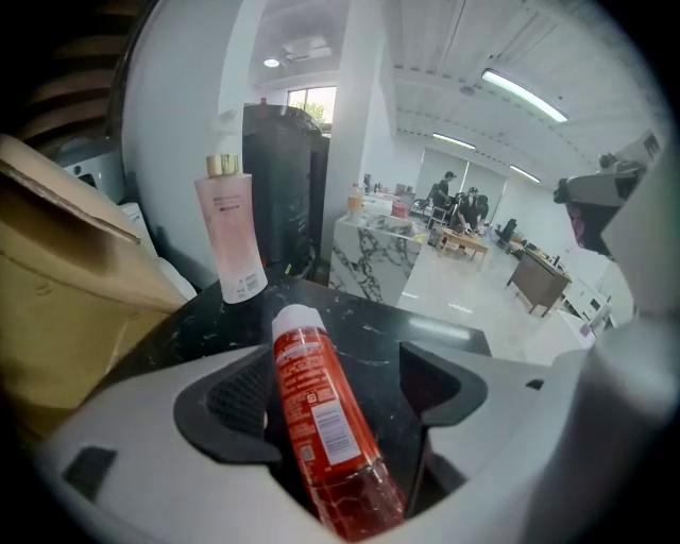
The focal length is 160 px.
Compute the depth of the tall pink bottle in camera coordinates. (Unit: centimeters) Format: JSON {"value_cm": 18.2}
Which of these is closer to the viewer: pixel column 473, row 347 or pixel column 341, row 230? Format: JSON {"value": "pixel column 473, row 347"}
Please tell me whether pixel column 315, row 292 or pixel column 339, row 353 is farther from the camera. Format: JSON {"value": "pixel column 315, row 292"}
